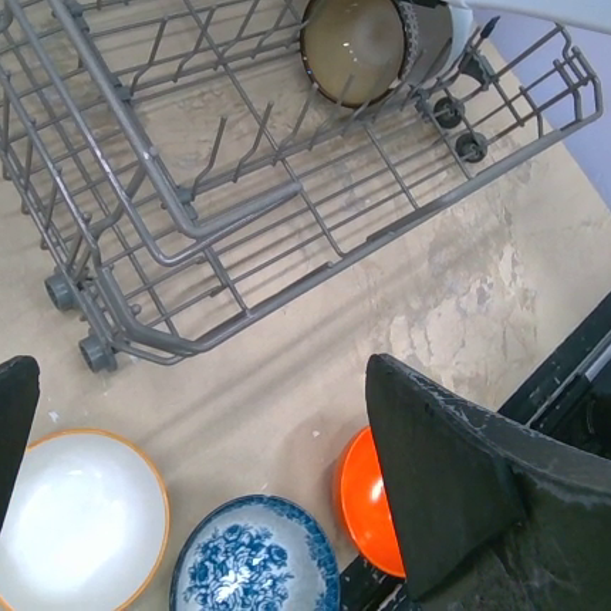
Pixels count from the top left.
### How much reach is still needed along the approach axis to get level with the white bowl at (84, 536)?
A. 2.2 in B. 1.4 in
B

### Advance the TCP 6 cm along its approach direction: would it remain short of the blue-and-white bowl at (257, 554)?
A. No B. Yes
A

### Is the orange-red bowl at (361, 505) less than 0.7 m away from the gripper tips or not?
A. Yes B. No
A

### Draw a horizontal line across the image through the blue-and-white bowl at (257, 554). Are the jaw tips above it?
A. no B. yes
B

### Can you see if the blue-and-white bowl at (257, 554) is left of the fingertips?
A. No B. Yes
A

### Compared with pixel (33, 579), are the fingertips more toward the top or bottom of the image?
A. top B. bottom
A

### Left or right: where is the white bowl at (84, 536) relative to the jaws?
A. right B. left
B

